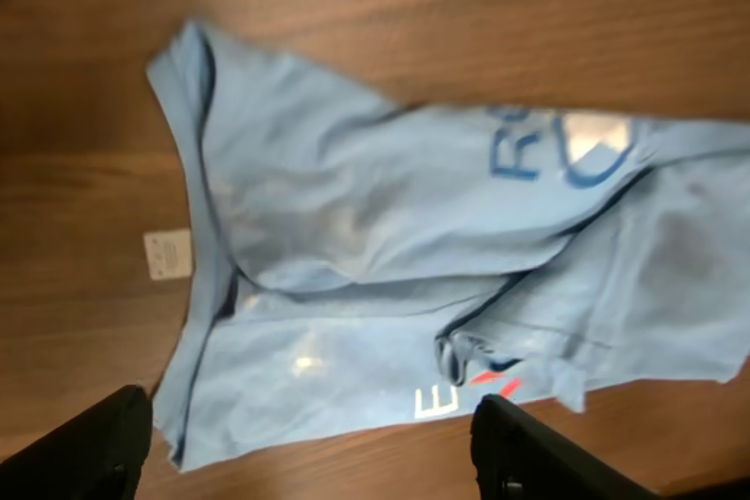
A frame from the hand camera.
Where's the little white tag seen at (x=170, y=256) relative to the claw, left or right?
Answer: Left
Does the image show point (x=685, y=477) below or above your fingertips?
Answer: Below
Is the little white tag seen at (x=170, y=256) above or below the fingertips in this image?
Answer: Above
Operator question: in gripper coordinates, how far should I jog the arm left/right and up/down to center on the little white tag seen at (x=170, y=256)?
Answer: Left: 0.078 meters; down: 0.037 meters
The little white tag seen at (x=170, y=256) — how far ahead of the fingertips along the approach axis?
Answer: 0.145 meters
